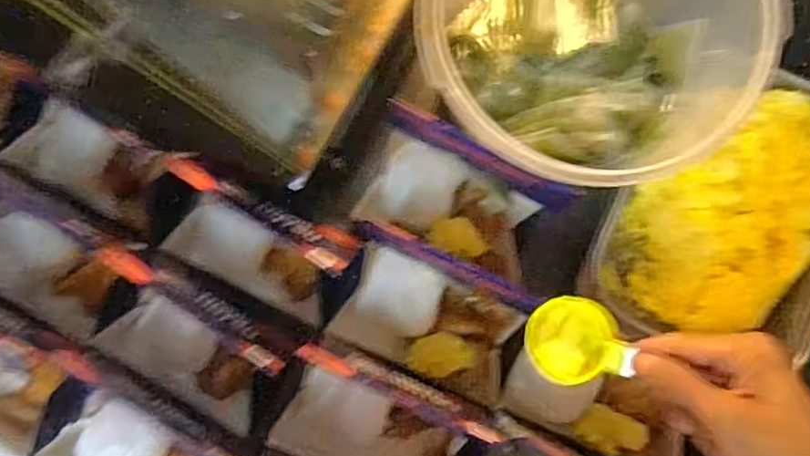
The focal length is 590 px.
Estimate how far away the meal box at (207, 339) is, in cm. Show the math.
Opposite edges: (138, 297), (294, 396)
Real size ≈ 16.3 cm
Size in the image = √((294 - 138)² + (396 - 297)²) = 185 px
Distance = focal length · real size / size in the image = 590 · 16.3 / 185 = 52.0 cm
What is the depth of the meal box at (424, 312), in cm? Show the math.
Opposite edges: (329, 321), (498, 396)
Real size ≈ 18.5 cm
Size in the image = √((498 - 329)² + (396 - 321)²) = 185 px
Distance = focal length · real size / size in the image = 590 · 18.5 / 185 = 59.0 cm
